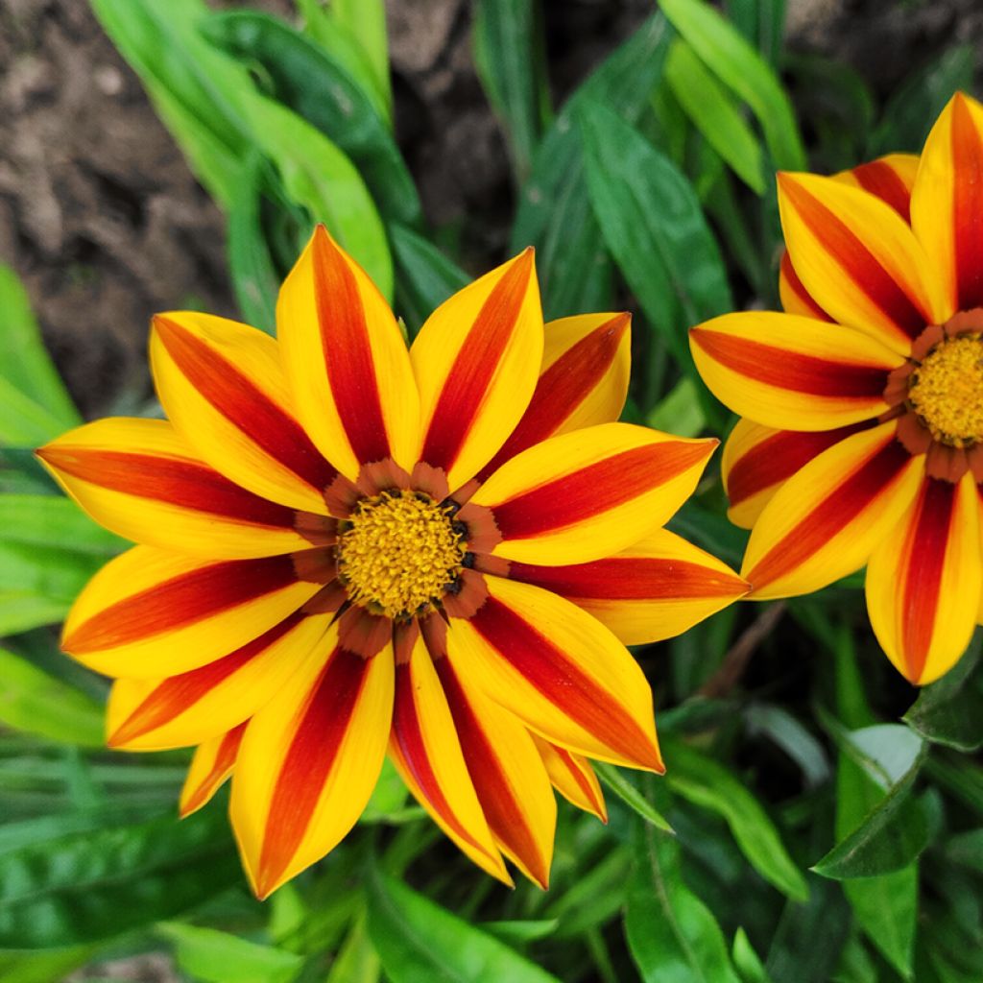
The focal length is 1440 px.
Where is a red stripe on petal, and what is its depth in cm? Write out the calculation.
Pixel: (168, 484)
Edge pixels: (38, 452), (294, 515)
Size in the image = sqrt((294 - 38)**2 + (515 - 452)**2) = 264 px
True size ~ 2.9 cm
Distance from the camera = focal length * true size / size in the image = 1440 * 2.9 / 264 = 15.8 cm
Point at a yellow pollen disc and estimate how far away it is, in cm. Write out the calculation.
Pixel: (399, 554)
Edge pixels: (355, 602), (441, 507)
Size in the image = sqrt((441 - 355)**2 + (602 - 507)**2) = 128 px
True size ~ 1.5 cm
Distance from the camera = focal length * true size / size in the image = 1440 * 1.5 / 128 = 16.9 cm
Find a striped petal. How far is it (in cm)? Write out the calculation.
Pixel: (165, 492)
Edge pixels: (49, 443), (309, 545)
Size in the image = sqrt((309 - 49)**2 + (545 - 443)**2) = 279 px
True size ~ 3.0 cm
Distance from the camera = focal length * true size / size in the image = 1440 * 3.0 / 279 = 15.5 cm
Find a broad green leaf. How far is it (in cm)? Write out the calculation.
Pixel: (323, 103)
Edge pixels: (235, 11), (419, 220)
Size in the image = sqrt((419 - 235)**2 + (220 - 11)**2) = 278 px
True size ~ 3.9 cm
Distance from the camera = focal length * true size / size in the image = 1440 * 3.9 / 278 = 20.2 cm
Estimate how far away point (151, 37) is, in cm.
20.4
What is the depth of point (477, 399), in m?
0.154
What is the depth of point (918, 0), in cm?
25.0
